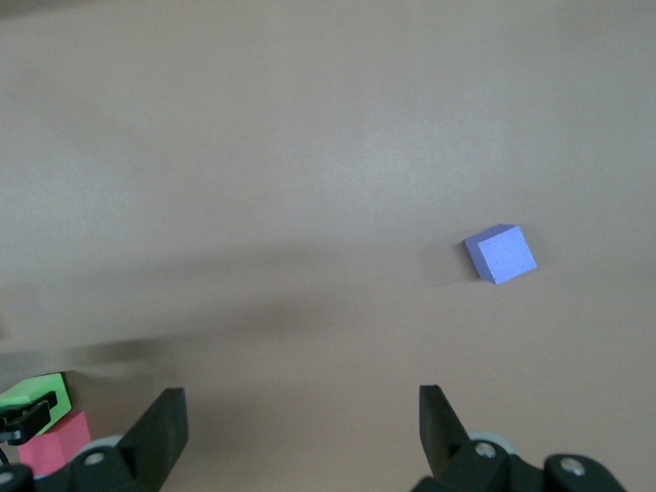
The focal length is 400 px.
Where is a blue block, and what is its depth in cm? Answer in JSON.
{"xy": [499, 251], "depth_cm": 50.9}
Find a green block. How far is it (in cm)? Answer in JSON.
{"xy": [33, 388], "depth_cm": 55.4}
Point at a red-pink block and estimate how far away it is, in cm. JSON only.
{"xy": [51, 450], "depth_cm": 54.7}
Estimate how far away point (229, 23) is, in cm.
54.1
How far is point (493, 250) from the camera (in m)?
0.510
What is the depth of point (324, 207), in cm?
56.7
